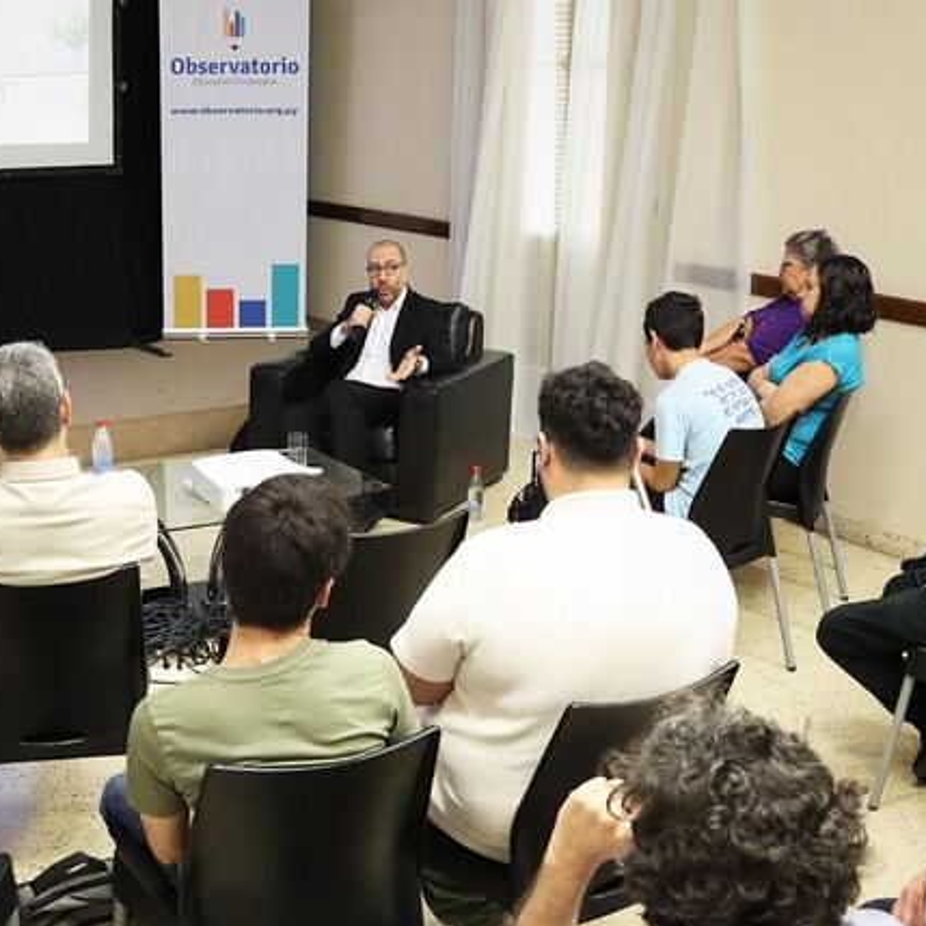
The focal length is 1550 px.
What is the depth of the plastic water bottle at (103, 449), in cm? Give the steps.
Opposite edges: (100, 418), (102, 474)
True size ~ 16.1 cm
Size in the image = sqrt((102 - 100)**2 + (474 - 418)**2) = 56 px
Distance from the camera = focal length * true size / size in the image = 1550 * 16.1 / 56 = 445.6 cm
